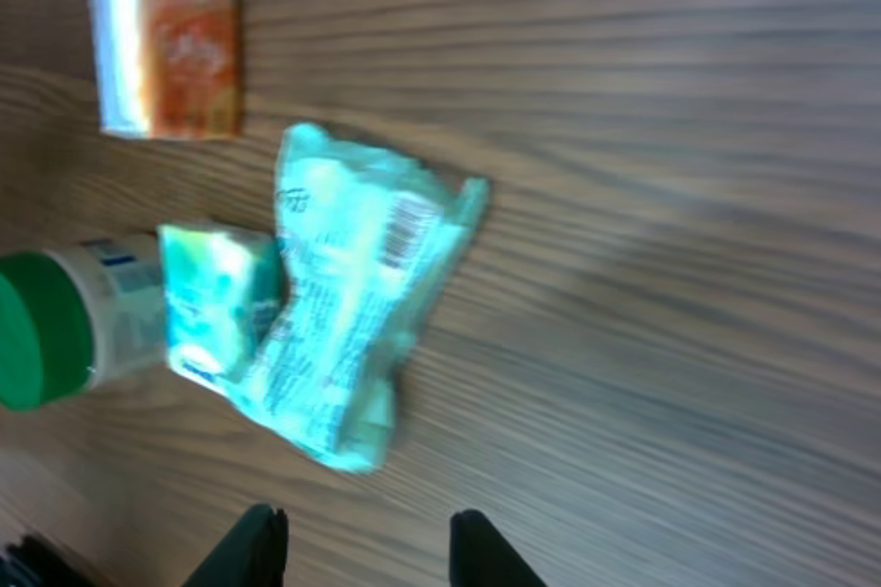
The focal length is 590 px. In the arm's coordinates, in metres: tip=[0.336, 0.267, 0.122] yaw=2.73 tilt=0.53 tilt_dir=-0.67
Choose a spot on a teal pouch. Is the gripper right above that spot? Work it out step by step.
Teal pouch: pixel (349, 309)
Where the gripper would land: (570, 329)
Gap right in the image ≈ -0.071 m
Gap up in the image ≈ 0.004 m
Image right, in the arm's axes = (cos(yaw), sin(yaw)) = (cos(2.73), sin(2.73)) = (-0.916, 0.400)
Image up, in the arm's axes = (-sin(yaw), cos(yaw)) = (-0.400, -0.916)
Move = gap right × image right + gap up × image up = -0.071 × (-0.916, 0.400) + 0.004 × (-0.400, -0.916) = (0.063, -0.032) m
Goal = tip + move = (0.336, 0.267) + (0.063, -0.032) = (0.399, 0.235) m
Length of the move = √(0.063² + (-0.032)²) = 0.071 m
Lined up (within 0.02 m)? 0.071 ≥ 0.02, so no
